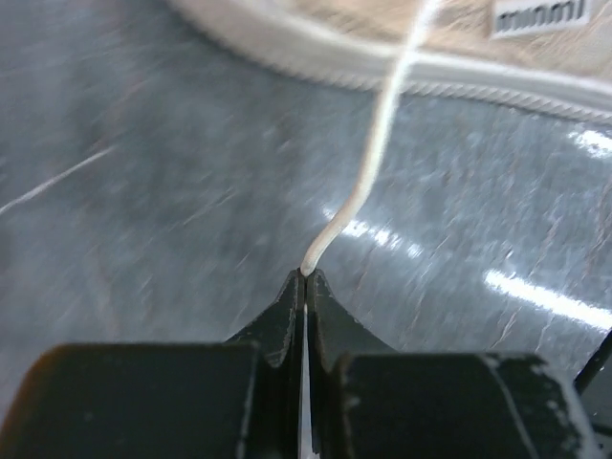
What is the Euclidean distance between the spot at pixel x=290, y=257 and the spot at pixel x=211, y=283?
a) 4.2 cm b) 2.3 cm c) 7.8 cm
a) 4.2 cm
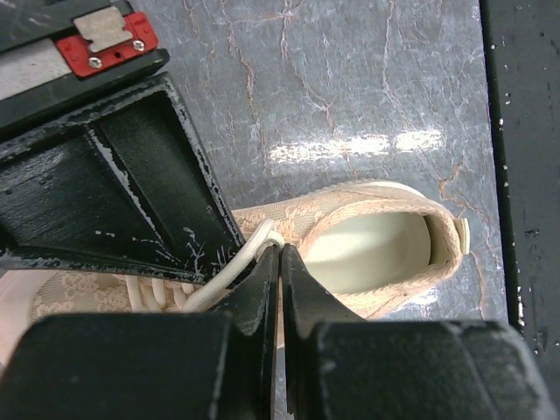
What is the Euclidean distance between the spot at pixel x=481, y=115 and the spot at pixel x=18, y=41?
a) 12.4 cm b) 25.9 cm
b) 25.9 cm
